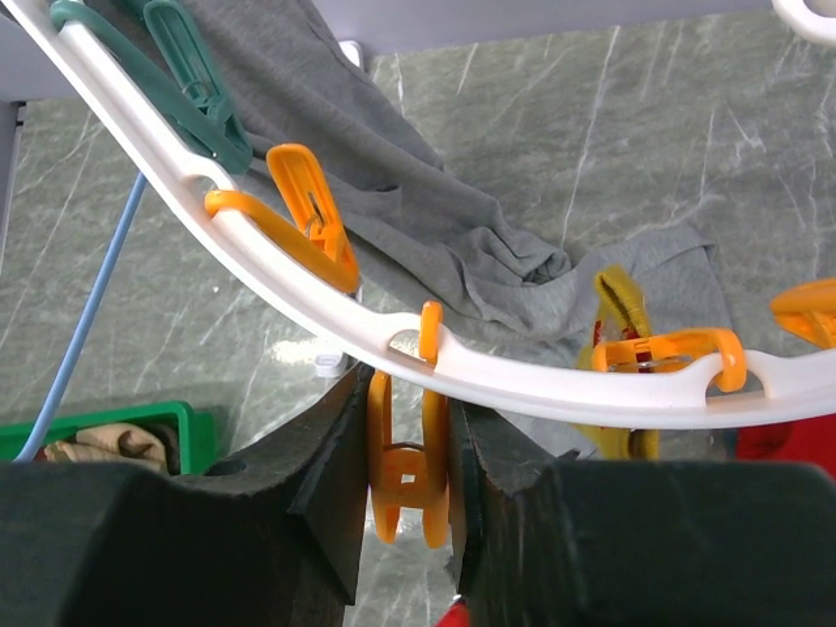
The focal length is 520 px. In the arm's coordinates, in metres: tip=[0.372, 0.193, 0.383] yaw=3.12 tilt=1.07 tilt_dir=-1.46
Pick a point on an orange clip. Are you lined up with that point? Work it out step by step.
Orange clip: at (408, 473)
Where the gripper would land if lowered vertically: (409, 374)
Gap right in the image: about 0.007 m
Gap up in the image: about -0.025 m
Image right, in the arm's axes = (cos(yaw), sin(yaw)) = (cos(3.12), sin(3.12)) = (-1.000, 0.022)
Image up, in the arm's axes = (-sin(yaw), cos(yaw)) = (-0.022, -1.000)
Move = gap right * image right + gap up * image up = 0.007 * (-1.000, 0.022) + (-0.025) * (-0.022, -1.000) = (-0.006, 0.025) m
New position = tip + move = (0.372, 0.193) + (-0.006, 0.025) = (0.366, 0.218) m
Distance to move = sqrt((-0.006)^2 + 0.025^2) = 0.026 m
Lined up (within 0.02 m)? 0.026 >= 0.02, so no
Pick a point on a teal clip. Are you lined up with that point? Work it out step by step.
Teal clip: at (196, 105)
Where the gripper would land if lowered vertically: (409, 374)
Gap right in the image: about -0.067 m
Gap up in the image: about 0.086 m
Image right, in the arm's axes = (cos(yaw), sin(yaw)) = (cos(3.12), sin(3.12)) = (-1.000, 0.022)
Image up, in the arm's axes = (-sin(yaw), cos(yaw)) = (-0.022, -1.000)
Move = gap right * image right + gap up * image up = -0.067 * (-1.000, 0.022) + 0.086 * (-0.022, -1.000) = (0.065, -0.087) m
New position = tip + move = (0.372, 0.193) + (0.065, -0.087) = (0.437, 0.106) m
Distance to move = sqrt(0.065^2 + (-0.087)^2) = 0.109 m
Lined up (within 0.02 m)? 0.109 >= 0.02, so no
